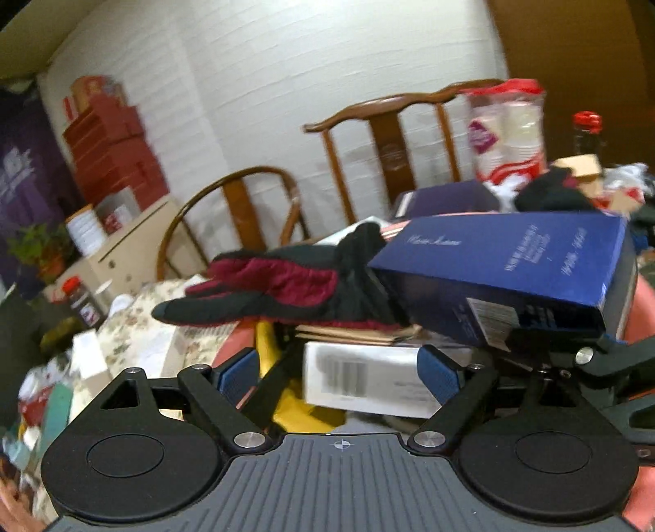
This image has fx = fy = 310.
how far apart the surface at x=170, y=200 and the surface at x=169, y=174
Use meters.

0.146 meters.

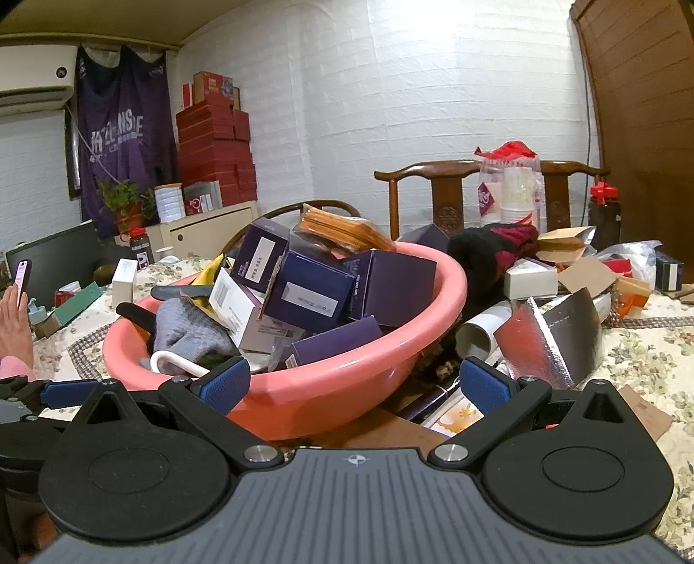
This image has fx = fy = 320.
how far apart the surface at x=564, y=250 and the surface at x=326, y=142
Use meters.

1.316 meters.

